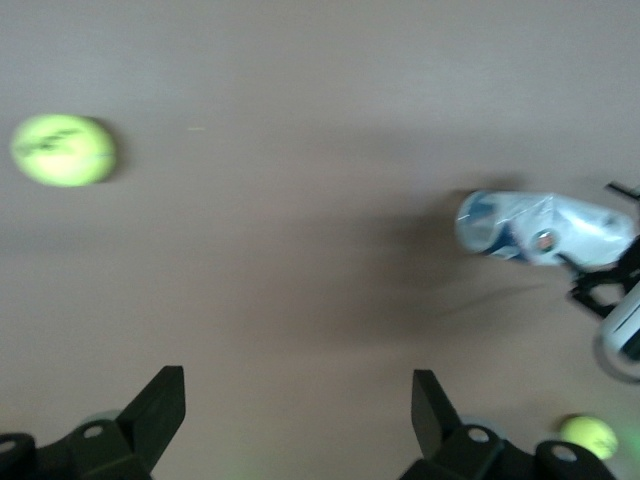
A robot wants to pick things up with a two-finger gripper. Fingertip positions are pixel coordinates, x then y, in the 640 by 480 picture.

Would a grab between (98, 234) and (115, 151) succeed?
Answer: No

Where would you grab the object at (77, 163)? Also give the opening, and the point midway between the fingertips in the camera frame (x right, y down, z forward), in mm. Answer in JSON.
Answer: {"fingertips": [[48, 103], [89, 193]], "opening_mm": 87, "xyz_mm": [-243, -90, 369]}

